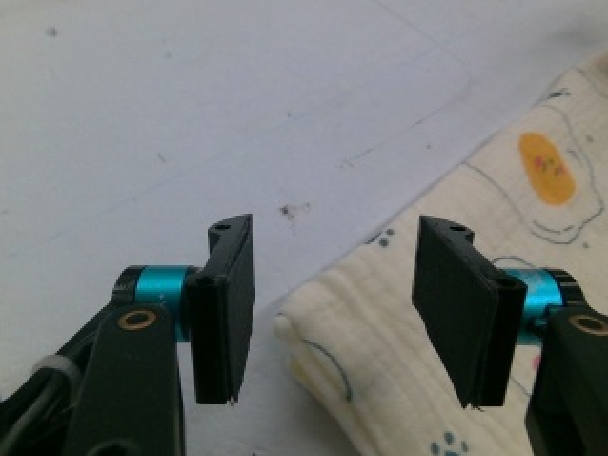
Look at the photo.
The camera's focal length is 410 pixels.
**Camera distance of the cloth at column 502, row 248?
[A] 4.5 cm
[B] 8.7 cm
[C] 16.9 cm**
[C]

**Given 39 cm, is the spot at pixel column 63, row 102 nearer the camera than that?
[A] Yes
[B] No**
[A]

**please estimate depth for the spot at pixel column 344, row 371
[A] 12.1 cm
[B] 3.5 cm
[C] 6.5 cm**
[A]

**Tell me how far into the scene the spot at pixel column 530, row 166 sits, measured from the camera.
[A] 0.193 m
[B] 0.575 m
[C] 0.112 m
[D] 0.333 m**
[A]

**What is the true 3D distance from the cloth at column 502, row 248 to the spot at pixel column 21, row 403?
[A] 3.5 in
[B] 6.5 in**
[B]

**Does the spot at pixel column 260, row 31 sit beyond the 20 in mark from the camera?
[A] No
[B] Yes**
[A]

